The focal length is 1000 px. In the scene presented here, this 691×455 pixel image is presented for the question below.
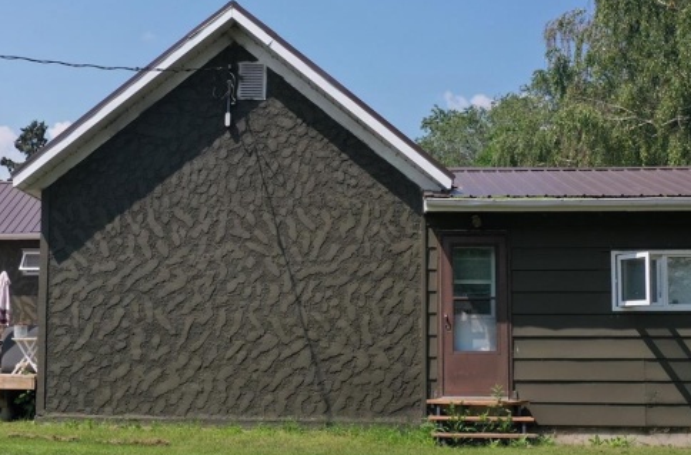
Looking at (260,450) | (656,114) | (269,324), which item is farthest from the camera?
(656,114)

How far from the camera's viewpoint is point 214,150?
1182 cm

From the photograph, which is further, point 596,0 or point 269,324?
point 596,0

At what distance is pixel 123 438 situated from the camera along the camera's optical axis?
10338 millimetres

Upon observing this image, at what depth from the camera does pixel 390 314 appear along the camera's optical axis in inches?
449

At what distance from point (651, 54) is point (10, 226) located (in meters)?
13.7

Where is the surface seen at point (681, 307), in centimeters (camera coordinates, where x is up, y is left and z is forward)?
(-89, -368, 1120)

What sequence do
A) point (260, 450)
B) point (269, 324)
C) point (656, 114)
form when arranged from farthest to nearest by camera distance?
point (656, 114), point (269, 324), point (260, 450)

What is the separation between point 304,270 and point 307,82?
2.20 meters

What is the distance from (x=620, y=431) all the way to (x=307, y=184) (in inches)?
176

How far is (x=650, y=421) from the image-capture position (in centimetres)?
1108

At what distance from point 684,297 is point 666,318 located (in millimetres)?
325

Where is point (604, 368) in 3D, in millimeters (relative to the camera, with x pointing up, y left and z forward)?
(-1562, -2845, 11127)

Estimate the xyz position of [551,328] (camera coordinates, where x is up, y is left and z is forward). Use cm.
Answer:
(-113, -229, 1122)

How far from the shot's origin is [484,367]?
11.2 meters

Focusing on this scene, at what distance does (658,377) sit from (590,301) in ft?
3.60

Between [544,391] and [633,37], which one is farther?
[633,37]

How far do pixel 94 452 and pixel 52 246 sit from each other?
11.6ft

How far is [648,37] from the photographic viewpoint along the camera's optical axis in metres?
21.8

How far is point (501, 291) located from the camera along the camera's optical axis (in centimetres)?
1127

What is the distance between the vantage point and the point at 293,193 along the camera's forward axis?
38.4ft

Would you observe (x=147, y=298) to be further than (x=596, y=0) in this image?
No

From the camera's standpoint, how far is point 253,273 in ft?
37.9
